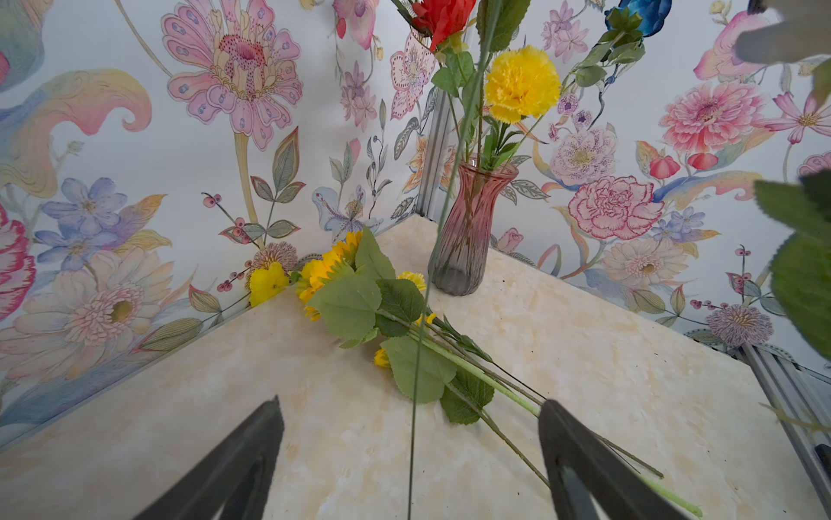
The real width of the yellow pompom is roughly 3 inches.
